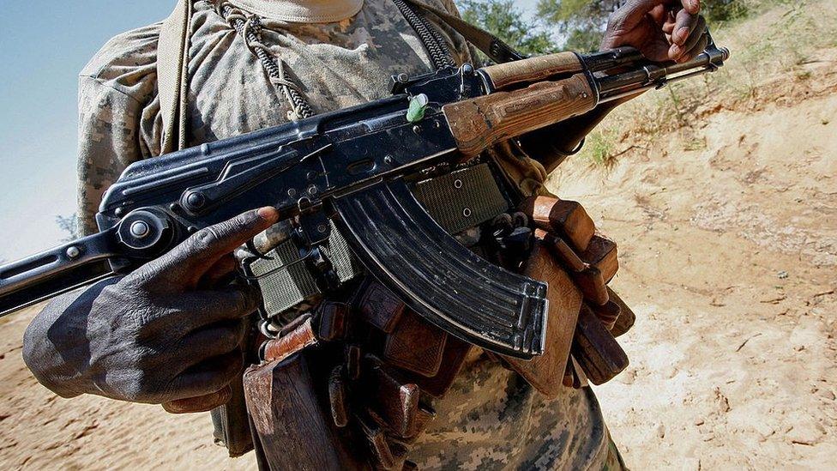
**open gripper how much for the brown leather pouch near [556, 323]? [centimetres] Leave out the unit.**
6.6

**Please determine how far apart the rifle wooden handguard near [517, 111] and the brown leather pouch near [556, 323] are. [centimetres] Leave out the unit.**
18.8

